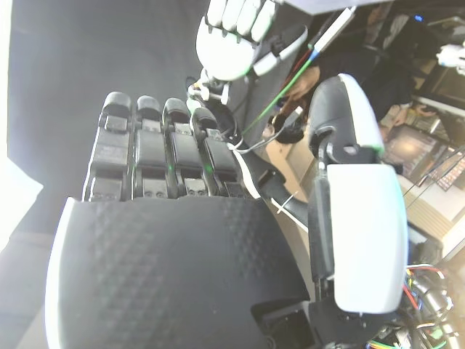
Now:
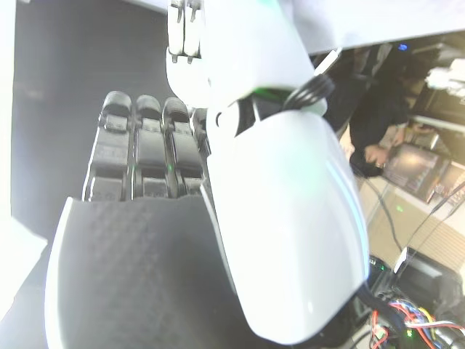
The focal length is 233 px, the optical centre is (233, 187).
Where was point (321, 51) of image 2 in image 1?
[333, 10]
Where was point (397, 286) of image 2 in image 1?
hidden
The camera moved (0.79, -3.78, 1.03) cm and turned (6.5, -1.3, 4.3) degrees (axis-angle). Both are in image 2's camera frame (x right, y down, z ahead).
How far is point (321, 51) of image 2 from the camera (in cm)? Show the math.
Match in image 1: (333, 10)
Lens distortion: too large to triangulate
Depth by eye ≈ 48.8 cm
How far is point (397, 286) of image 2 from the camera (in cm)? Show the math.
Match in image 1: hidden, so can't triangulate
Depth by eye ≈ 40.2 cm
